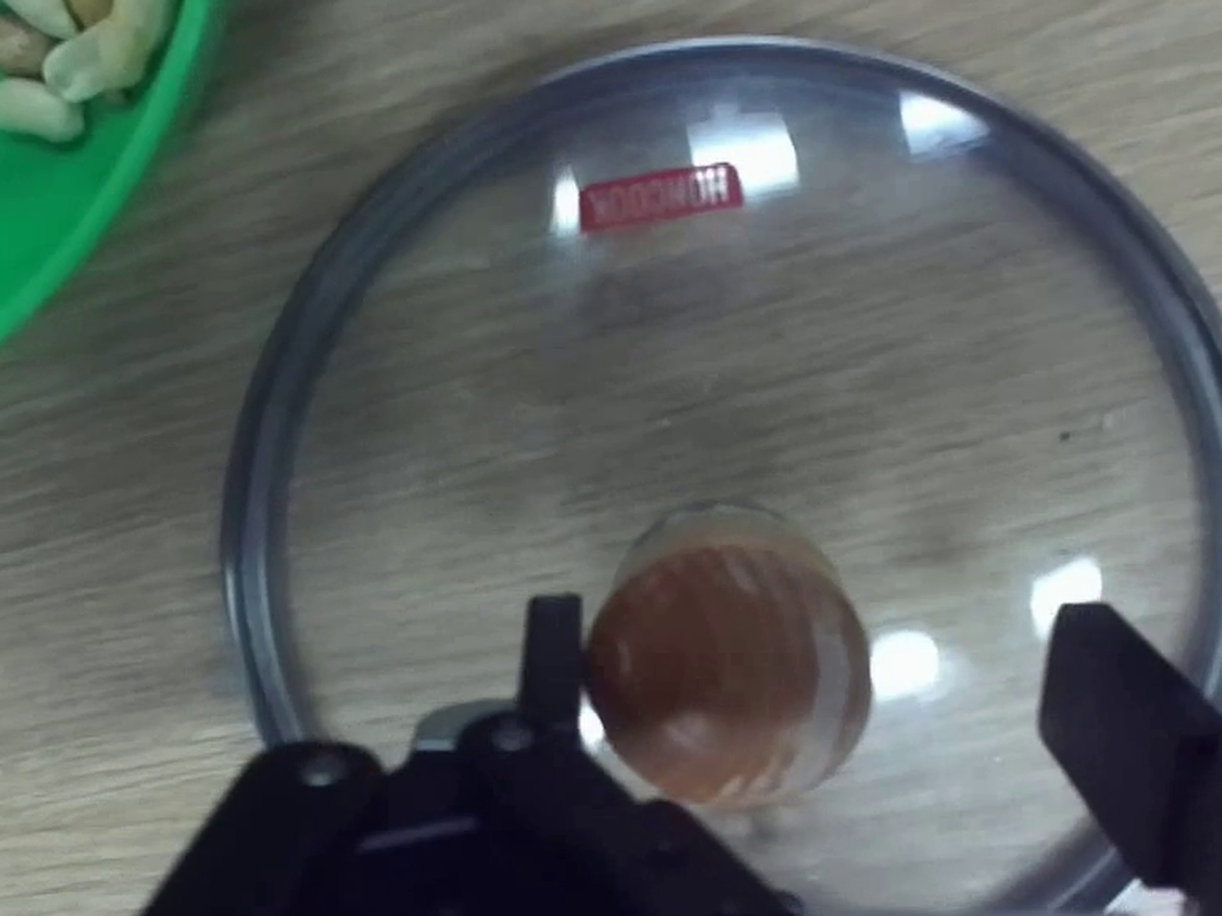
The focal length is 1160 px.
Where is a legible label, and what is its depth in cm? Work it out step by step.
Location: (698, 190)
Opposite edges: (580, 210), (739, 182)
Span in pixels = √((739 − 580)² + (210 − 182)²) = 161 px
Actual span ≈ 2.7 cm
Distance = focal length × actual span / span in pixels = 1160 × 2.7 / 161 = 19.5 cm
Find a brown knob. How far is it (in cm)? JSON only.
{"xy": [725, 637], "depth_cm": 14.2}
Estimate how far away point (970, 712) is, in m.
0.206
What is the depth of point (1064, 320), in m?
0.192
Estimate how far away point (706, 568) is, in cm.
14.2
